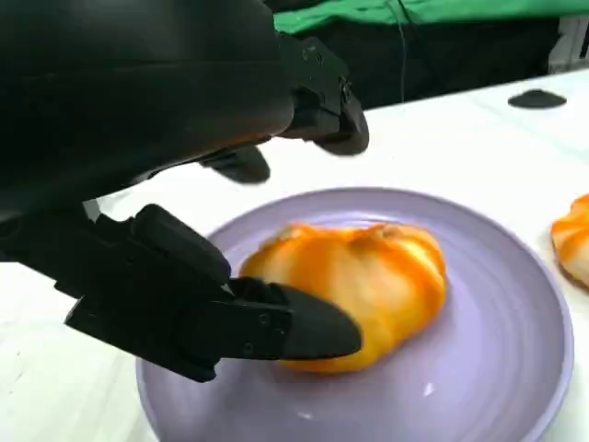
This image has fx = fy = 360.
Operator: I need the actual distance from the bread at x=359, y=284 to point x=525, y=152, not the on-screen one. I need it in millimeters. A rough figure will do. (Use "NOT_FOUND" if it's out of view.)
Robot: 267 millimetres.
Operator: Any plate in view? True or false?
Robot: True.
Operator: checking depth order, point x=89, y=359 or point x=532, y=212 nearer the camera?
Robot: Point x=89, y=359.
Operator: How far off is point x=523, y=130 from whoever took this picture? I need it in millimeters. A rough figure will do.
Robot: 374 millimetres.
